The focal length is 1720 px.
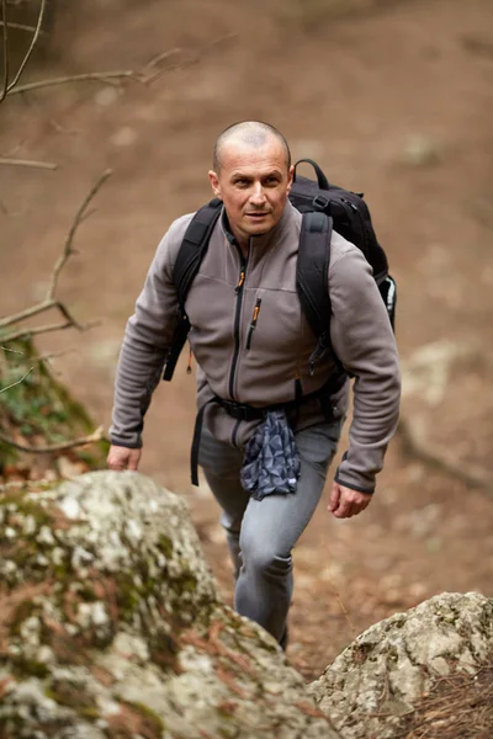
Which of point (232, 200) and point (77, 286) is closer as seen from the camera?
point (232, 200)

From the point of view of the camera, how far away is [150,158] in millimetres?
26937

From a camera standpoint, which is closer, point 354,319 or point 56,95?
point 354,319

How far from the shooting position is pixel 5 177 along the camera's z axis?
26.2 meters

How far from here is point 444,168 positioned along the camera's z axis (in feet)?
82.1

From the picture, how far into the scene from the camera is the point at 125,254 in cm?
2211

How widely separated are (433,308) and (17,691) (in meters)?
15.5

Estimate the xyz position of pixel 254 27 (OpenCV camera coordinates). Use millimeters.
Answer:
(162, -6934, 34906)

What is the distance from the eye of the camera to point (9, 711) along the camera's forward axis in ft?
13.4

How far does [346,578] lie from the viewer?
1259 cm

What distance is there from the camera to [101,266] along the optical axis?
21.7 meters

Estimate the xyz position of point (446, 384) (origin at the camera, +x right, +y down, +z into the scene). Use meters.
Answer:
(1.97, 0.15, 16.94)

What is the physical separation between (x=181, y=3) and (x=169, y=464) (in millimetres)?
22128

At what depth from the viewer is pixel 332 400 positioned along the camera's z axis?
7.26 metres

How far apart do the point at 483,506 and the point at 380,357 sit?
7.95 m

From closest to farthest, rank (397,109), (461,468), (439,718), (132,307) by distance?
(439,718) → (461,468) → (132,307) → (397,109)

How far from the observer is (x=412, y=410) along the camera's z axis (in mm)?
16453

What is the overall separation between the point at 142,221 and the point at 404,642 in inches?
707

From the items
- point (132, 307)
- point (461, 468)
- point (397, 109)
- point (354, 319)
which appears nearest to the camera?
point (354, 319)

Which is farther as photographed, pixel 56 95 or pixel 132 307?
pixel 56 95

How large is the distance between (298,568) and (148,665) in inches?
315

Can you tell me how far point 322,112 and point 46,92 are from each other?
494 centimetres

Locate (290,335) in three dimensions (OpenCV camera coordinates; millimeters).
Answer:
(168, -130, 6594)
